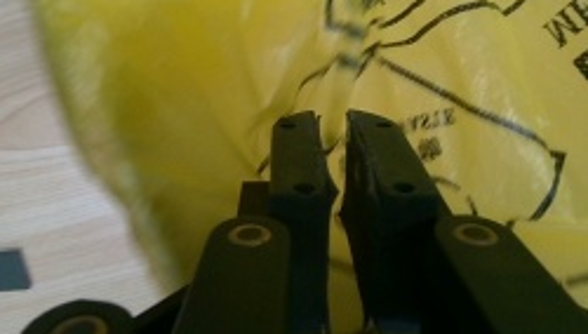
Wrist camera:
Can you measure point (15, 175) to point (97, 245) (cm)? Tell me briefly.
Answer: As the crow flies, point (15, 175) to point (97, 245) is 4.9 centimeters.
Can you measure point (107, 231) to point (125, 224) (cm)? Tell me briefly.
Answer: As the crow flies, point (107, 231) to point (125, 224) is 1.0 centimeters.
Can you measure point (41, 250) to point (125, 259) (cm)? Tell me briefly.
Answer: As the crow flies, point (41, 250) to point (125, 259) is 4.0 centimeters.
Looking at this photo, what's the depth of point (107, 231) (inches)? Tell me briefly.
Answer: Point (107, 231) is at a depth of 9.4 inches.
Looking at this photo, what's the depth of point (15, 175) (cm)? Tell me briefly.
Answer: Point (15, 175) appears at a camera distance of 22.5 centimeters.
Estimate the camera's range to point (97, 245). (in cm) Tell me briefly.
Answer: Seen from the camera, point (97, 245) lies at a depth of 24.1 centimeters.
